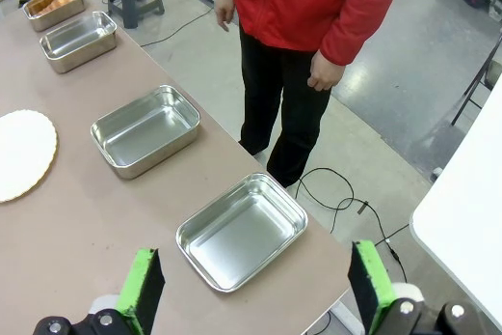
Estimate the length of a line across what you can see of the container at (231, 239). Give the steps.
Actual size ≈ 18.7 cm
Edge pixels: (195, 268), (287, 194)
Size in pixels = √((287 - 195)² + (268 - 194)²) = 118 px
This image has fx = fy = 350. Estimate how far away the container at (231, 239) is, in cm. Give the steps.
Depth = focal length · actual size / size in pixels = 350 · 18.7 / 118 = 55.5 cm
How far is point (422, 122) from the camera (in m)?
1.98
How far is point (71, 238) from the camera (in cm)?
53.4
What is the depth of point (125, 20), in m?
2.26
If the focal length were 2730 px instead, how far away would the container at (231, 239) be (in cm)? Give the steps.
Depth = focal length · actual size / size in pixels = 2730 · 18.7 / 118 = 432.6 cm
